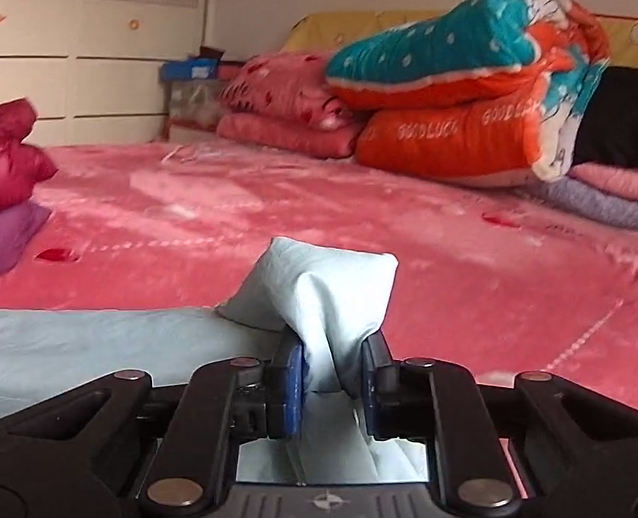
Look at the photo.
Ranking the spot at x=635, y=210 and the spot at x=439, y=104 by distance from the camera, which comes out farther?
=> The spot at x=439, y=104
Ranking the spot at x=480, y=41 and the spot at x=106, y=205 by distance from the camera, which comes out farther?
=> The spot at x=480, y=41
Ranking the spot at x=178, y=101 and the spot at x=484, y=9 by distance from the camera, which comes out farther?
=> The spot at x=178, y=101
